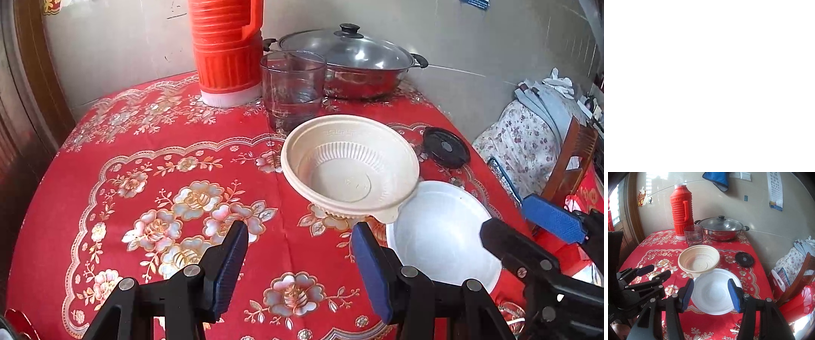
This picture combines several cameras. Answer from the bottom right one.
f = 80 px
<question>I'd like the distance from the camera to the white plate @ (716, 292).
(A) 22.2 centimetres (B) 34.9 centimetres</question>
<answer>A</answer>
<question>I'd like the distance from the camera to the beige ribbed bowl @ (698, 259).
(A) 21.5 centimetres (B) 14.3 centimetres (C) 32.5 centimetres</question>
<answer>C</answer>
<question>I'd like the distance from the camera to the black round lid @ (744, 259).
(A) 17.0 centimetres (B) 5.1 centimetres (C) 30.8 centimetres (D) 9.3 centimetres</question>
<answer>C</answer>
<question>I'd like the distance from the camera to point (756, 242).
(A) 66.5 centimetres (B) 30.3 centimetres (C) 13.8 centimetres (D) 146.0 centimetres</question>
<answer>A</answer>
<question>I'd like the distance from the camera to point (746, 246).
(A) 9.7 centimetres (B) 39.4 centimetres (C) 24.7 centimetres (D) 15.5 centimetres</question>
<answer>B</answer>
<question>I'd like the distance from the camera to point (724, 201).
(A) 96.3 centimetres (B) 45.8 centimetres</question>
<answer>B</answer>
